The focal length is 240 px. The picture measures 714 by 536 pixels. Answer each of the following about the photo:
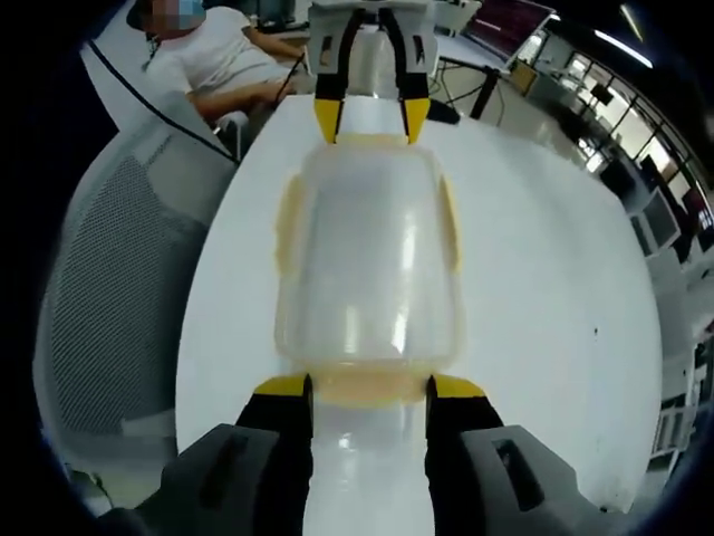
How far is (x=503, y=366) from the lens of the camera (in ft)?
0.69

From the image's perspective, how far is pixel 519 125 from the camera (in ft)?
6.63

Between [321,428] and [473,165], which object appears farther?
[473,165]

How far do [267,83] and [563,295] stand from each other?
34.11 inches

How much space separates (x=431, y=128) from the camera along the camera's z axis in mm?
375

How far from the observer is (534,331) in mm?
232

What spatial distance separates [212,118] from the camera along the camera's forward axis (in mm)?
464

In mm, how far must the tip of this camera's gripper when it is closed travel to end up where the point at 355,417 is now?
95

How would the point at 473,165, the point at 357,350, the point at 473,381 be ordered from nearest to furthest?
the point at 357,350 < the point at 473,381 < the point at 473,165

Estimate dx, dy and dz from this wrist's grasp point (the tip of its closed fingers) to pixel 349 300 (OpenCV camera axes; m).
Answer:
(-0.024, -0.033, 0.055)

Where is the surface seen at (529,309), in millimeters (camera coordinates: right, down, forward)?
(204, 48, 242)

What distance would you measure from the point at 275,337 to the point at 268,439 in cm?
16.1

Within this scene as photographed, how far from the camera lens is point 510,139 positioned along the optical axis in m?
0.42

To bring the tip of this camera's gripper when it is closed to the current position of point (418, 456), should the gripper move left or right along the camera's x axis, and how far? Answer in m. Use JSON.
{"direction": "right", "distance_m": 0.038}

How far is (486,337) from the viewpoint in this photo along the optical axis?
0.22 m

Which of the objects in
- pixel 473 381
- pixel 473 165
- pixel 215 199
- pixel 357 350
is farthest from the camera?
pixel 473 165

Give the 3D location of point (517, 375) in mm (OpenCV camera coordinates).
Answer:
(170, 117, 208)

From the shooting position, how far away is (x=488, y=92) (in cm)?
49.4

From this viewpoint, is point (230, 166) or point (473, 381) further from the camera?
point (230, 166)

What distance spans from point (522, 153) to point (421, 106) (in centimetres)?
42.2

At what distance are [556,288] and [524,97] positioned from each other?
16.273 feet

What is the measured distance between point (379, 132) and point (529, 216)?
284 millimetres

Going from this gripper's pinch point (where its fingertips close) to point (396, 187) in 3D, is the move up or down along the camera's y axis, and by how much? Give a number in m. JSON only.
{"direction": "up", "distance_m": 0.135}

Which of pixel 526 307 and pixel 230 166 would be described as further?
pixel 230 166

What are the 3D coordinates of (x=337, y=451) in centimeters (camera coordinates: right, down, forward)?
(-2.6, 16.2, 16.7)

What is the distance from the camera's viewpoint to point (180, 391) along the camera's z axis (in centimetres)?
16.5

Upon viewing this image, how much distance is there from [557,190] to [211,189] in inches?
25.22
